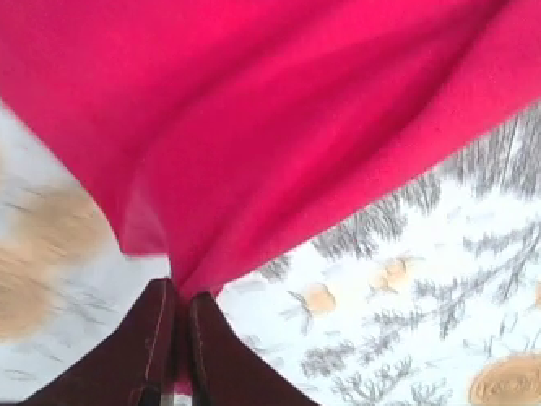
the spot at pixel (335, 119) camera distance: 0.18 m
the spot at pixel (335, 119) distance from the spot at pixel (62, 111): 0.08 m
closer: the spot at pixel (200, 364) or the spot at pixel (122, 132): The spot at pixel (200, 364)
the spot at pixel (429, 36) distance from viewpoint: 0.18 m
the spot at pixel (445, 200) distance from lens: 0.22 m
